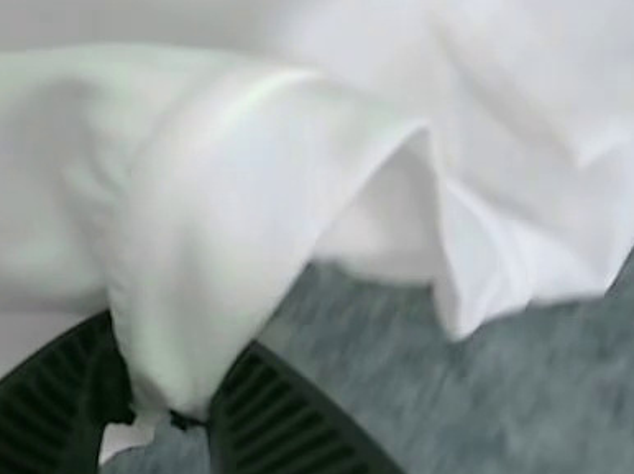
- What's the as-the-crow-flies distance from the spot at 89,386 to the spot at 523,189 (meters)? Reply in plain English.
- Between the spot at 89,386 and the spot at 523,189, the distance is 0.119 meters.
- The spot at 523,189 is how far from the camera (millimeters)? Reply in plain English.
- The camera sees the spot at 523,189 at a depth of 186 millimeters.
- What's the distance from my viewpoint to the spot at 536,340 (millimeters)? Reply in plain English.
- The range from the camera to the spot at 536,340 is 190 millimeters.
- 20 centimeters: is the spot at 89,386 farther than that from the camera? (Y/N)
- N
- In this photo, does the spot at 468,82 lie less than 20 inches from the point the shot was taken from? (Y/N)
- Y
